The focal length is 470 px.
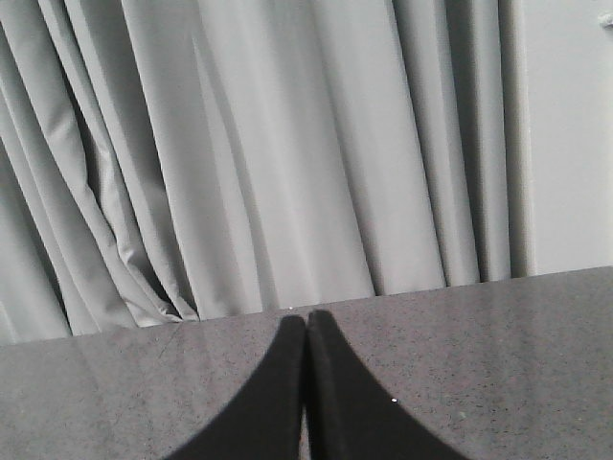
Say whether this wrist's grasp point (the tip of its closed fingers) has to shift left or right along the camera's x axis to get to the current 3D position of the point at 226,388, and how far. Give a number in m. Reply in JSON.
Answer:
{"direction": "left", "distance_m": 0.105}

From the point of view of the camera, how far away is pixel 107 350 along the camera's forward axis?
2.433 ft

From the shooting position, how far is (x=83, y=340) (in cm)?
78.9

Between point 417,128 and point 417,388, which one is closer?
point 417,388

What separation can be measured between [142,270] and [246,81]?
337mm

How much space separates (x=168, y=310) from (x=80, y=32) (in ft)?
1.43

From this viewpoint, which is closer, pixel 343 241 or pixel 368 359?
pixel 368 359

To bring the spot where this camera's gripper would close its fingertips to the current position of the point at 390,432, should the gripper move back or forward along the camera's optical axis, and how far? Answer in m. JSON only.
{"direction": "back", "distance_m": 0.051}

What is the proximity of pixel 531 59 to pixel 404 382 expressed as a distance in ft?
1.47

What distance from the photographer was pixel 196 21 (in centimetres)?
66.8

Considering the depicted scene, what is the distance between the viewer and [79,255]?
2.468 feet

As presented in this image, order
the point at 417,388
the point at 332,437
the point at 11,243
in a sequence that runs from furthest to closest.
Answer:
the point at 11,243 → the point at 417,388 → the point at 332,437

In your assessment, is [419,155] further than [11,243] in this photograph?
No

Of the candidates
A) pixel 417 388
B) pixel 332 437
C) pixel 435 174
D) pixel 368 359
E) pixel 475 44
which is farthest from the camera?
pixel 435 174

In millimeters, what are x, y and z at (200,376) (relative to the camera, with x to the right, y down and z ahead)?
(-145, 207, 626)

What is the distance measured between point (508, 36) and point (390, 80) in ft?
0.55

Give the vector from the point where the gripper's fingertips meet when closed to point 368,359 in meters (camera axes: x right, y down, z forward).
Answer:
(0.072, 0.143, 0.472)

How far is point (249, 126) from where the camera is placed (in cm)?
70.4

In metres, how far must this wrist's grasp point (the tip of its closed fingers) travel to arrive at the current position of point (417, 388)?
0.45

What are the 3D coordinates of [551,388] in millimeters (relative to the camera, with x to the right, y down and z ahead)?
(247, 173, 485)

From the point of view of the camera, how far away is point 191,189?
2.345ft

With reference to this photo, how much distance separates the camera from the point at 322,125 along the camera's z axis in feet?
2.21

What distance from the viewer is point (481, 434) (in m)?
0.45

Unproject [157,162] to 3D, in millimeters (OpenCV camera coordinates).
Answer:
(-233, -88, 717)

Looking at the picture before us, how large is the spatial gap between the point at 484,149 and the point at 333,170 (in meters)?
0.22

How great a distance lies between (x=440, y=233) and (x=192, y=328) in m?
0.42

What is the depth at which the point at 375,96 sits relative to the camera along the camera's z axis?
65.9 centimetres
